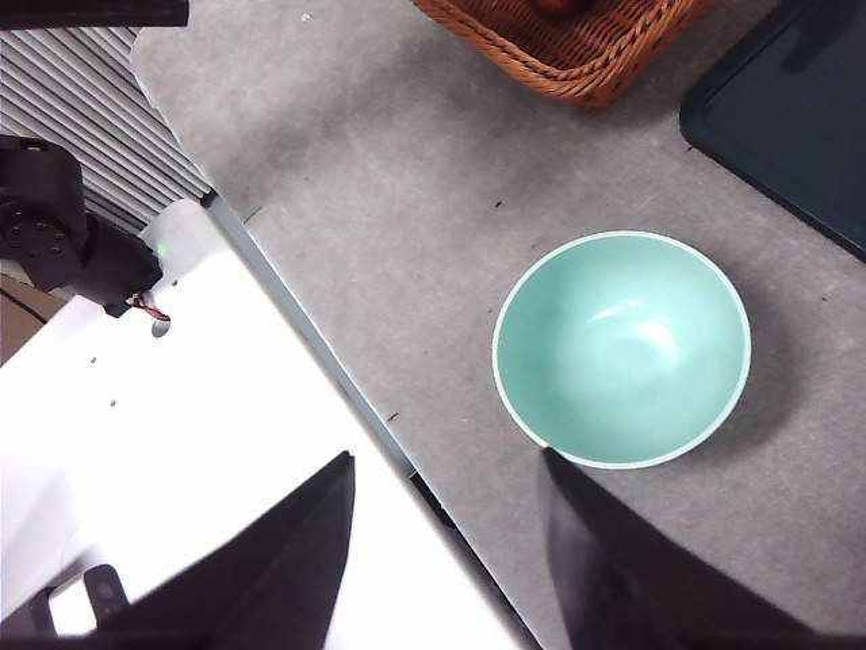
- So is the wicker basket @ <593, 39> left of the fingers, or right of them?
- Right
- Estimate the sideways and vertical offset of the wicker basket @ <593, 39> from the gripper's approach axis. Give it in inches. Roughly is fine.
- Right by 4in, up by 4in
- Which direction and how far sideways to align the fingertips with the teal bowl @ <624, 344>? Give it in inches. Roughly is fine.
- Right by 4in
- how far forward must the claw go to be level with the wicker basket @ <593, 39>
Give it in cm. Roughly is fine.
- 36cm
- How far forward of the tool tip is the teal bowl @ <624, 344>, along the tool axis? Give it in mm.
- 212mm
